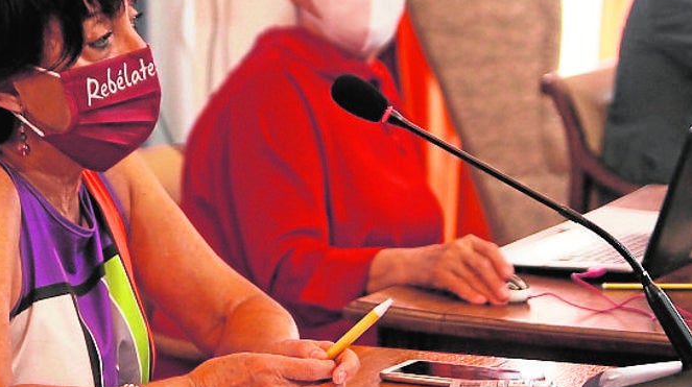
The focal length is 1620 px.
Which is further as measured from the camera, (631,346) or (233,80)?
(233,80)

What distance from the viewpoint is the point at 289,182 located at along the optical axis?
105 inches

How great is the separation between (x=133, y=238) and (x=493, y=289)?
1.65 ft

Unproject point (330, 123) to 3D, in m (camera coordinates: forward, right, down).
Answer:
(2.75, -0.03, -0.12)

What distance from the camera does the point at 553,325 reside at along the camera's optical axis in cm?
209

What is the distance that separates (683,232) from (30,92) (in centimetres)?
99

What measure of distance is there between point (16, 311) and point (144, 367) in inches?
10.4

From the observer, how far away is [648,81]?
3.94 metres

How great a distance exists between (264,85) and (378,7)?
11.3 inches

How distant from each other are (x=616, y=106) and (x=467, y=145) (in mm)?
426

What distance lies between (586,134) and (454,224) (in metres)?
1.17

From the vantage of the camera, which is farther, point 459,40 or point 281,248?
point 459,40

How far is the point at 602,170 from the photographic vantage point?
154 inches

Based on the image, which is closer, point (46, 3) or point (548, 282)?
point (46, 3)

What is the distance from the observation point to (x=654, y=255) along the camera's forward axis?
226cm

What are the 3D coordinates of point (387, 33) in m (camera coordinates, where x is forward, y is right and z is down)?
(2.94, 0.08, -0.29)

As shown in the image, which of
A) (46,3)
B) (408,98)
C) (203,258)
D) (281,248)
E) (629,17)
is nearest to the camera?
(46,3)

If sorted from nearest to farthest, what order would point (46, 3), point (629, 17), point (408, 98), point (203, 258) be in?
point (46, 3) → point (203, 258) → point (629, 17) → point (408, 98)

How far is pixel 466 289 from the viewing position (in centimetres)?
225

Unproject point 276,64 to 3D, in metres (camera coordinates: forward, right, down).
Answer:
(2.76, -0.12, -0.22)

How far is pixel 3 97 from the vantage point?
1816 mm

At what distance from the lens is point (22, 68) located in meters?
1.80

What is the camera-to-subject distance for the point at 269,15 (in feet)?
13.6
